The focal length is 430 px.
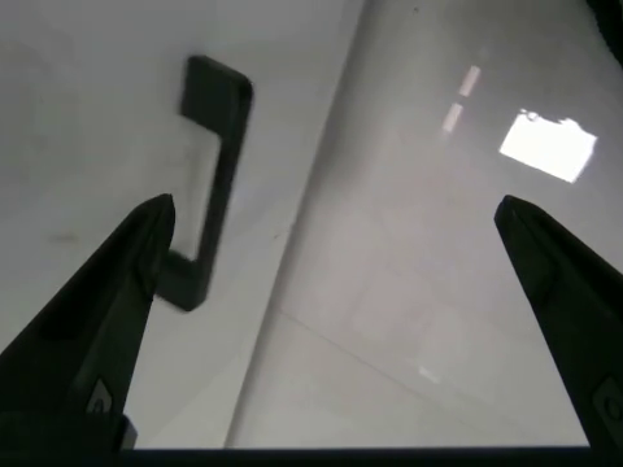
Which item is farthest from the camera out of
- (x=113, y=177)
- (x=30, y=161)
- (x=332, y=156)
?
(x=332, y=156)

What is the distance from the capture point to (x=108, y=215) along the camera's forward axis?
20.2 centimetres

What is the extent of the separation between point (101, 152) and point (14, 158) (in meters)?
0.036

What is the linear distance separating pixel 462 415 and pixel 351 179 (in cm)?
38.5

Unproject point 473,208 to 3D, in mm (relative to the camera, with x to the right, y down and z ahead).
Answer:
(186, -29, 487)

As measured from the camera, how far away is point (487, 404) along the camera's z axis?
0.593 meters

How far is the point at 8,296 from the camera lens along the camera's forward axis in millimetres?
173

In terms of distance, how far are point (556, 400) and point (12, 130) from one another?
0.641 meters

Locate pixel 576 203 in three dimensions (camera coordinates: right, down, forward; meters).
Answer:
(0.290, -0.033, 0.460)

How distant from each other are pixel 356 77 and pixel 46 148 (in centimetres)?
33.7

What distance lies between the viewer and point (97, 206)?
194 mm

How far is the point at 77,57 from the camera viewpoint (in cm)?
15.3

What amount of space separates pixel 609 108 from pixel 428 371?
15.59 inches

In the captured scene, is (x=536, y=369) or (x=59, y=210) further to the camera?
(x=536, y=369)

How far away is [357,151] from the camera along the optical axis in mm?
542

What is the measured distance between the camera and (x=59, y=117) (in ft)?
0.516

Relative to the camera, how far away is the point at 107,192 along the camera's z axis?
0.639 feet

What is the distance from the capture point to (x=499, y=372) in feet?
1.872

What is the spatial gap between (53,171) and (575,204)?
0.490 metres

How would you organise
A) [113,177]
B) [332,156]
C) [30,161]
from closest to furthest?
[30,161] → [113,177] → [332,156]

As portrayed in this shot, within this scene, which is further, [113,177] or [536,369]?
[536,369]

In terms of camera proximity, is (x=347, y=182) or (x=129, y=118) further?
(x=347, y=182)

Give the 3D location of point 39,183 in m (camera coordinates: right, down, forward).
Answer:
(-0.105, -0.019, 0.162)
